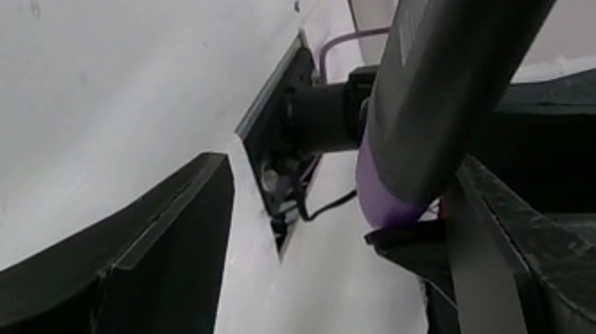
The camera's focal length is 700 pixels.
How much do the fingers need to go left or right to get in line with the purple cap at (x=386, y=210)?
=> Just about 11 millimetres to the right.
